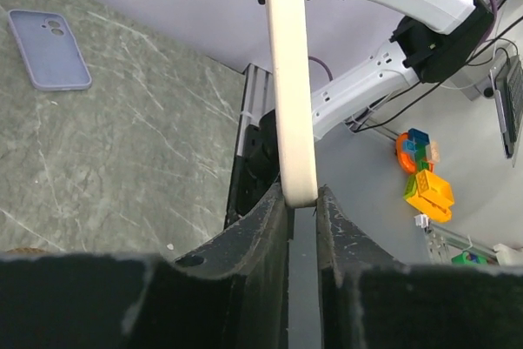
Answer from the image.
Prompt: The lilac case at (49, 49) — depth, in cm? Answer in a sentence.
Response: The lilac case at (49, 49) has a depth from the camera of 57.2 centimetres.

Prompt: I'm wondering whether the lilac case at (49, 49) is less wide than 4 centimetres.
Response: no

